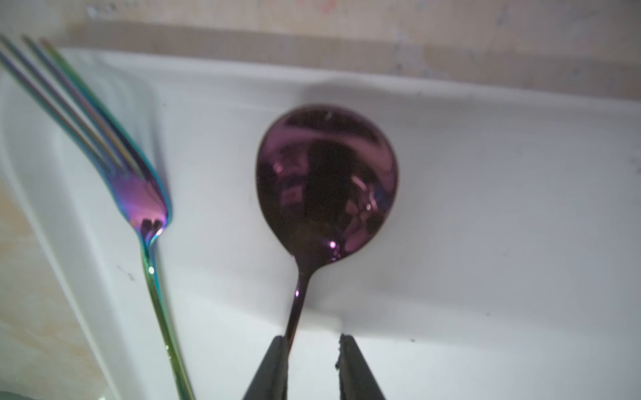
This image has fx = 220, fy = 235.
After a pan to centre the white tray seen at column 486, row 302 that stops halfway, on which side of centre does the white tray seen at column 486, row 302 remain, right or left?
right
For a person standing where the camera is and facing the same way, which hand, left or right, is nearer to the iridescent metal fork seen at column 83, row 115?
left
